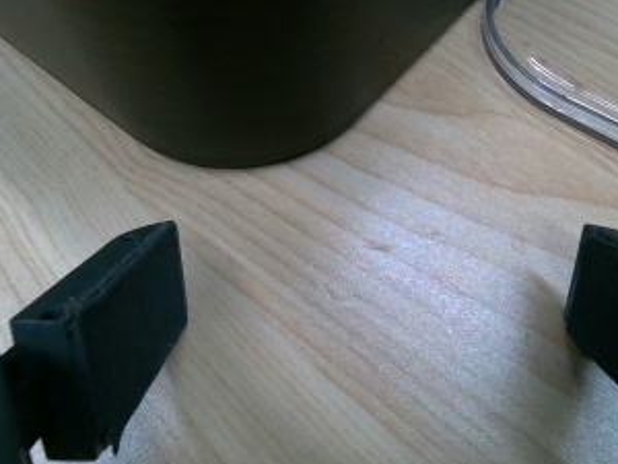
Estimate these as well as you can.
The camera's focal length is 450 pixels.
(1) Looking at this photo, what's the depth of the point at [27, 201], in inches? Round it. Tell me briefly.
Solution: About 5 in from the camera.
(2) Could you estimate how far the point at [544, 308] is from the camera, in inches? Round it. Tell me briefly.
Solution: Looks like 4 in.
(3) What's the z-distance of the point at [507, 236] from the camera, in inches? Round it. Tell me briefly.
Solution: I'd say 4 in.
